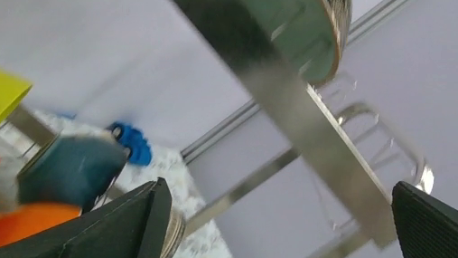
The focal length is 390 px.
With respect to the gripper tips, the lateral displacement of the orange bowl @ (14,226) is 20.7 cm to the left.
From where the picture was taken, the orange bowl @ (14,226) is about 29.9 cm away.
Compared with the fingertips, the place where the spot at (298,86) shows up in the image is higher.
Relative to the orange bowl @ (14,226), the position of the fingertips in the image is higher.
